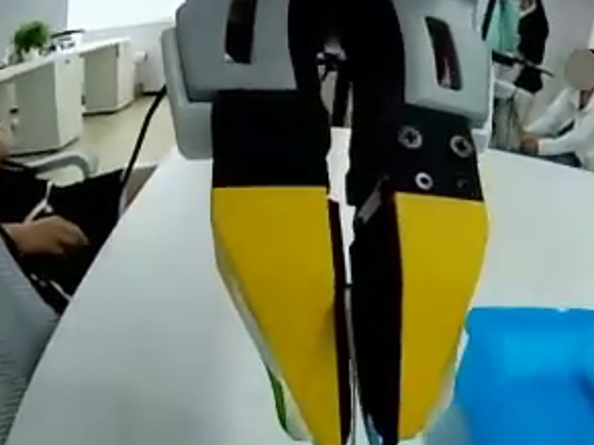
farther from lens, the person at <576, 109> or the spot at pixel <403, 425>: the person at <576, 109>
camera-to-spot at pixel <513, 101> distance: 81.6 inches
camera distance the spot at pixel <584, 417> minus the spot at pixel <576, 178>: -18.4 inches
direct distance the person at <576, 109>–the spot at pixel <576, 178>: 65.5 inches
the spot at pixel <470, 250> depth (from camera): 3.1 inches
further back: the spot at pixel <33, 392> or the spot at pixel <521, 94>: the spot at pixel <521, 94>
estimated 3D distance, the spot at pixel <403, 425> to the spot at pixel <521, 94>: 96.2 inches
